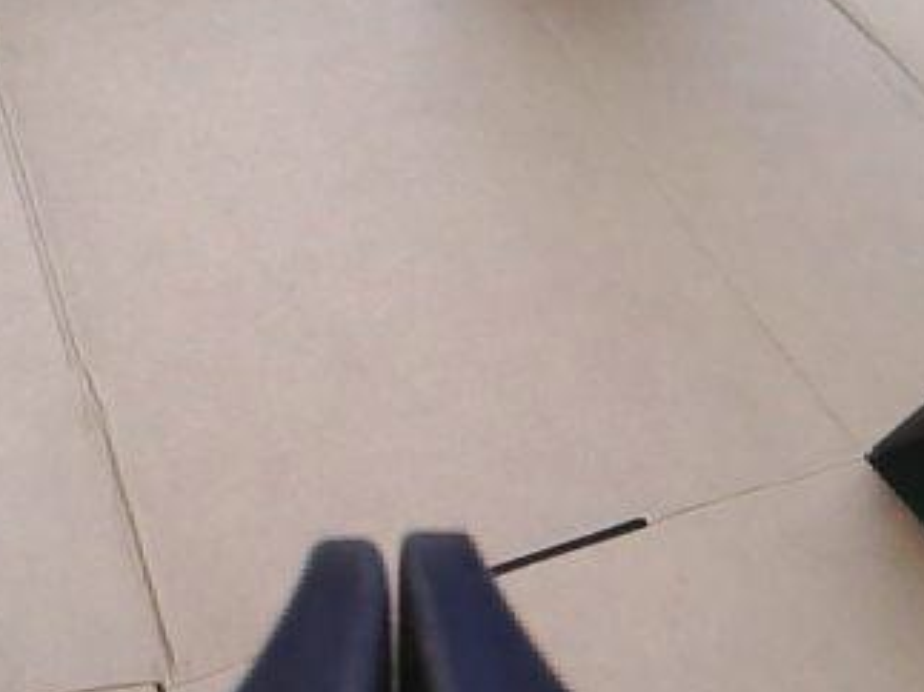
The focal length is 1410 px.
| range to the sheet at (x=396, y=224) from gripper tips (cm) | 31.7 |
